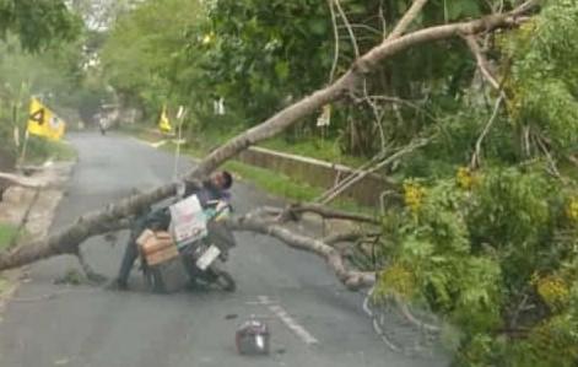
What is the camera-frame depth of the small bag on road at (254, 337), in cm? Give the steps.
Edges: (252, 318), (252, 355)
Actual span across the line of sight: about 29.9 cm
Span in pixels = 355 - 318 = 37 px
Focal length: about 1330 px
Depth = focal length * actual span / span in pixels = 1330 * 29.9 / 37 = 1074.8 cm
